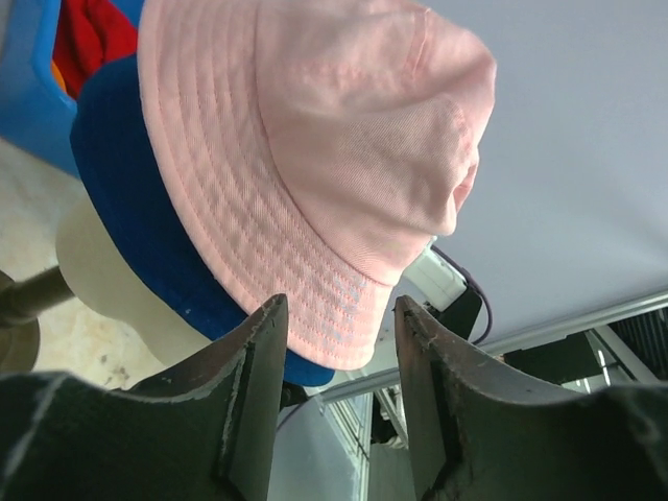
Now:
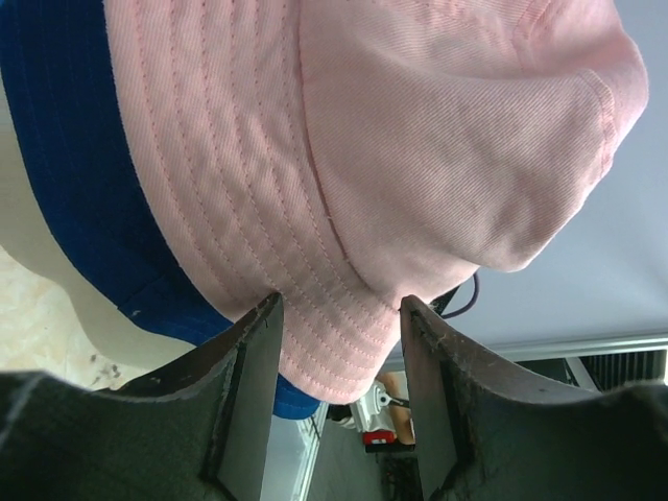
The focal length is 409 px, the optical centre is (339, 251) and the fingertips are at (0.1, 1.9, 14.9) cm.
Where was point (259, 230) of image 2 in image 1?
[261, 238]
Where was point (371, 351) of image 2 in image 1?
[365, 319]
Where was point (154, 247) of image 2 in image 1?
[195, 263]
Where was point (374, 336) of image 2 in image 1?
[364, 305]
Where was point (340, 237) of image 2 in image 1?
[316, 229]
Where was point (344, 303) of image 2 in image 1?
[336, 283]
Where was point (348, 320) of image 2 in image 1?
[344, 298]
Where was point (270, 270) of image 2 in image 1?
[277, 269]
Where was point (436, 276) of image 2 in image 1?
[391, 242]
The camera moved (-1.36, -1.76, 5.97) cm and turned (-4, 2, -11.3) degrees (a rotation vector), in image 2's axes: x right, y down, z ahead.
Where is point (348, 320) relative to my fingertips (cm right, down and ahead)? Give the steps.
In image 1: (344, 298)
Lens distortion: small
With the camera's turn undone = (344, 298) rotated by (4, -2, 11.3) degrees = (323, 268)
Parallax in y = 268 - 320 = -52 px
Pixels from centre = 268 - 251 = 17 px
Depth = (focal length × move down - pixels from centre × move ahead) / parallax = (409 × (-1.76) - 17 × 5.97) / (-52) = (-719.84 - 101.49) / (-52) = -821.33 / (-52) = 15.8 cm
Right of the camera = (x - centre x) × depth / focal length = (348 - 339) × 15.8 / 409 = 0.3 cm
Down from the camera = (y - centre y) × depth / focal length = (320 - 251) × 15.8 / 409 = 2.7 cm
From the fingertips = (right, down, depth) - fingertips = (0.3, 2.7, 15.8) - (0.1, 1.9, 14.9) = (0.2, 0.8, 0.9) cm
Would closing now pinch that exact spot? maybe
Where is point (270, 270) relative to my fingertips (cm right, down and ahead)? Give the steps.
In image 1: (277, 269)
Lens distortion: small
With the camera's turn undone = (277, 269) rotated by (4, -2, 11.3) degrees = (263, 227)
Parallax in y = 227 - 270 = -43 px
Pixels from centre = 227 - 251 = -24 px
Depth = (focal length × move down - pixels from centre × move ahead) / parallax = (409 × (-1.76) - (-24) × 5.97) / (-43) = (-719.84 - (-143.28)) / (-43) = -576.56 / (-43) = 13.4 cm
Right of the camera = (x - centre x) × depth / focal length = (270 - 339) × 13.4 / 409 = -2.3 cm
Down from the camera = (y - centre y) × depth / focal length = (270 - 251) × 13.4 / 409 = 0.6 cm
From the fingertips = (right, down, depth) - fingertips = (-2.3, 0.6, 13.4) - (0.1, 1.9, 14.9) = (-2.4, -1.3, -1.5) cm
Would closing now pinch that exact spot? no
